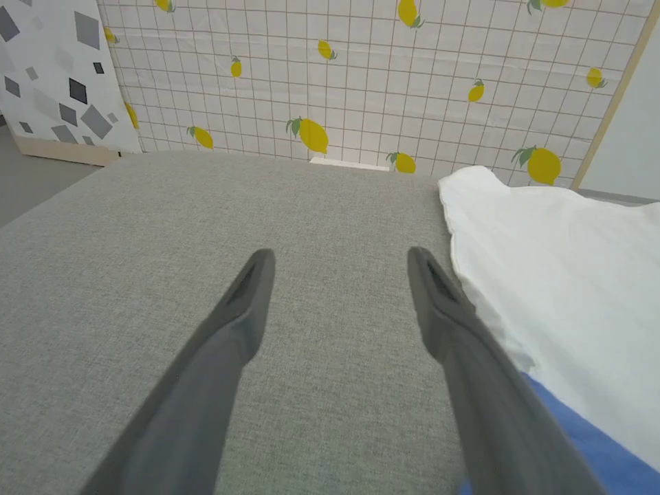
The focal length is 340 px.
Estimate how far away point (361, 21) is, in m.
0.747
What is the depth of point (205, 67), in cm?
88.5
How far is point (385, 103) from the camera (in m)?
0.836
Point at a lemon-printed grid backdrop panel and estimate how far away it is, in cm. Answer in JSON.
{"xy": [370, 69], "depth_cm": 80.0}
